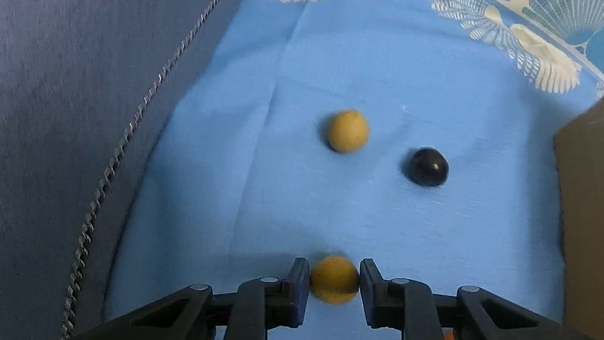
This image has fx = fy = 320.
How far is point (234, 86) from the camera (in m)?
0.219
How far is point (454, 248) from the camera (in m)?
0.211
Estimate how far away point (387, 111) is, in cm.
24.1
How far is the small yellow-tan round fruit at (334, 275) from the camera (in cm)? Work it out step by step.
Actual span ~ 2.3 cm
Edge pixels: (334, 255), (334, 304)
Span in pixels = 304 - 255 = 49 px
Depth = focal length * actual span / span in pixels = 320 * 2.3 / 49 = 15.0 cm
